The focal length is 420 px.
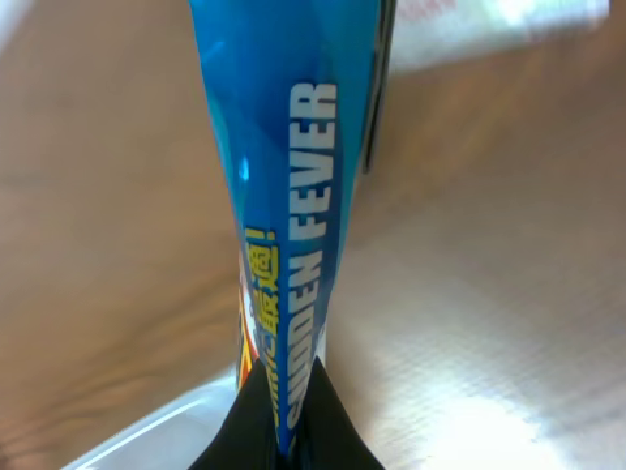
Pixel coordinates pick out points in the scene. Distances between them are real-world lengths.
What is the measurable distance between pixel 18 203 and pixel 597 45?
19.49 inches

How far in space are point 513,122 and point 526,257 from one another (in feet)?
0.27

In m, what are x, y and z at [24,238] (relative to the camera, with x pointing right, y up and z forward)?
(-0.297, -0.003, 0.415)

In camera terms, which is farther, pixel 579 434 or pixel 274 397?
pixel 579 434

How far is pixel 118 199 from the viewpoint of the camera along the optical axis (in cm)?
36.8

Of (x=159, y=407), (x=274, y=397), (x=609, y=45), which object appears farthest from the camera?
(x=159, y=407)

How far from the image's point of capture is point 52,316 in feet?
1.34

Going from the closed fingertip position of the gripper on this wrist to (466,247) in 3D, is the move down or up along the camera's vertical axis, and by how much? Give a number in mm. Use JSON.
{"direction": "up", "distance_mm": 27}

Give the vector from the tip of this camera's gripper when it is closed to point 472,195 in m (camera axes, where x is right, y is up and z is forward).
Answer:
(0.105, 0.059, 0.173)

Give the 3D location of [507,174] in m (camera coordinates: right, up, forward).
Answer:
(0.116, 0.036, 0.261)

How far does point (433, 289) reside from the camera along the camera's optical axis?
28.1 cm

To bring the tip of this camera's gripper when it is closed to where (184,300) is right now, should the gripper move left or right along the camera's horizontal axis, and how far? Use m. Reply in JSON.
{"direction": "left", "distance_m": 0.103}

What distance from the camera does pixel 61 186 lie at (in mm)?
390

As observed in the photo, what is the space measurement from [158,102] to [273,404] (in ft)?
1.08

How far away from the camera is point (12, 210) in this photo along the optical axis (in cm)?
41.8

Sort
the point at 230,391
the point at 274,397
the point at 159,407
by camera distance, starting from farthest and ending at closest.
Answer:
1. the point at 159,407
2. the point at 230,391
3. the point at 274,397

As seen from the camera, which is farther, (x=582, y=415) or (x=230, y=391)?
(x=230, y=391)

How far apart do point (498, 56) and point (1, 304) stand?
0.52 metres

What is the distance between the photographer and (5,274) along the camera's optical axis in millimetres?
430

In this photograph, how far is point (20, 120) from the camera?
0.40 metres

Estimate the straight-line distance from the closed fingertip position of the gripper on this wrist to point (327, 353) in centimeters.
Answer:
22.2

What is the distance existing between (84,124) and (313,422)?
0.40 metres

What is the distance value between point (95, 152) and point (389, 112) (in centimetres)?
26.4

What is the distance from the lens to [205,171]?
33.4 cm

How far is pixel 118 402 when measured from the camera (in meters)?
0.39

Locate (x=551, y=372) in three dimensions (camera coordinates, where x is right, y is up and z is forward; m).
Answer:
(0.142, -0.083, 0.262)

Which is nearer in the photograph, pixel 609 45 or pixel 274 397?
pixel 274 397
